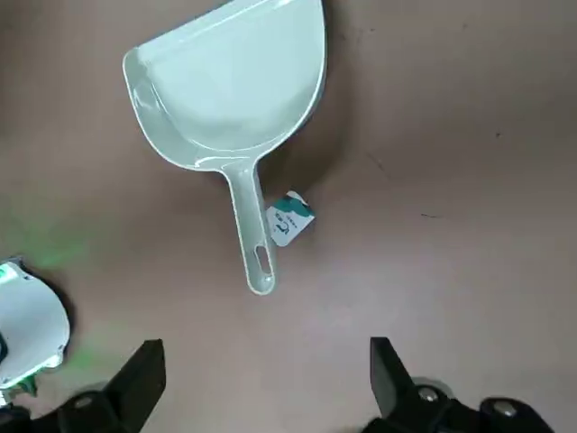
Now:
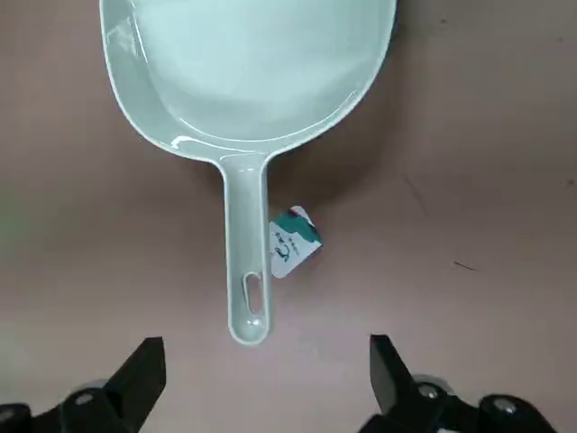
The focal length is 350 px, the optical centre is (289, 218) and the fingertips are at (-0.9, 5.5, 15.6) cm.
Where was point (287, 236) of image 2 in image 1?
[285, 215]
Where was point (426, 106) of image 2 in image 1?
[374, 95]
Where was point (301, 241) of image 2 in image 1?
[297, 217]
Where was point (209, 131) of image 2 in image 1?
[214, 146]
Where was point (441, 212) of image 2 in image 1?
[401, 176]
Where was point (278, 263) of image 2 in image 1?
[280, 235]
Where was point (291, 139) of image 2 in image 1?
[271, 143]
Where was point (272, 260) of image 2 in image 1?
[274, 234]
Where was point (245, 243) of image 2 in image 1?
[250, 224]
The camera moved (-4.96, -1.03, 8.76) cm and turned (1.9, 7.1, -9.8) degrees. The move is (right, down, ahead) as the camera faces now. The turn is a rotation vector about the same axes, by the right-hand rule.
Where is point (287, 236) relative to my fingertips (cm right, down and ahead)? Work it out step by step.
Match in image 1: (285, 215)
Lens distortion: small
Without the rotation = (285, 215) rotated by (-1.9, -7.1, 9.8) degrees = (241, 222)
Shift in x = 241 - 287 = -46 px
Pixels from centre = 241 - 289 = -48 px
Depth = (focal length × move right - pixels from centre × move ahead) / shift = (350 × (-4.96) - (-48) × 8.76) / (-46) = (-1736 - (-420.48)) / (-46) = -1315.52 / (-46) = 28.6 cm
Right of the camera = (x - centre x) × depth / focal length = (287 - 289) × 28.6 / 350 = -0.2 cm
Down from the camera = (y - centre y) × depth / focal length = (236 - 218) × 28.6 / 350 = 1.5 cm
Offset = (right, down, depth) - fingertips = (-0.2, 1.5, 28.6) - (-0.9, 5.5, 15.6) = (0.7, -4.0, 13.0) cm
Between the fingers? no
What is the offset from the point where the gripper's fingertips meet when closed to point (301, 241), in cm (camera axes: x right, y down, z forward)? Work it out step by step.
Match in image 1: (297, 217)
Lens distortion: small
Without the rotation = (297, 217) rotated by (-1.9, -7.1, 9.8) degrees = (253, 226)
Shift in x = 253 - 301 = -48 px
Pixels from centre = 253 - 289 = -36 px
Depth = (focal length × move right - pixels from centre × move ahead) / shift = (350 × (-4.96) - (-36) × 8.76) / (-48) = (-1736 - (-315.36)) / (-48) = -1420.64 / (-48) = 29.6 cm
Right of the camera = (x - centre x) × depth / focal length = (301 - 289) × 29.6 / 350 = 1.0 cm
Down from the camera = (y - centre y) × depth / focal length = (241 - 218) × 29.6 / 350 = 1.9 cm
Offset = (right, down, depth) - fingertips = (1.0, 1.9, 29.6) - (-0.9, 5.5, 15.6) = (1.9, -3.6, 14.0) cm
Between the fingers? no
